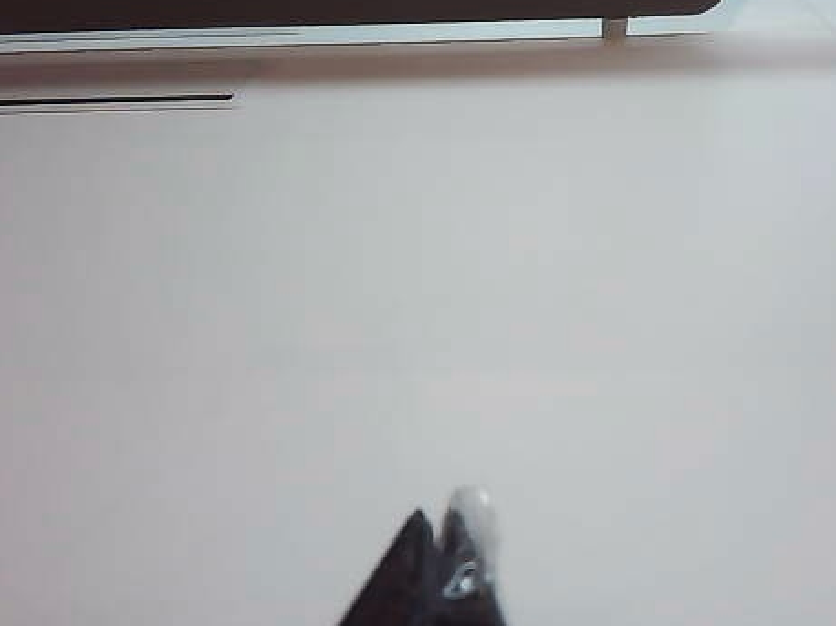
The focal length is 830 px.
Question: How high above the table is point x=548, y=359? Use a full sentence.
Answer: Relative to the table, the height of point x=548, y=359 is 0.000 m.

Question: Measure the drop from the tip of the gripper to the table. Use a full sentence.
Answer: The fingertips are 0.161 m off the table.

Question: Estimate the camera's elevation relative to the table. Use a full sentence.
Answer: The camera is 0.239 m above the table.

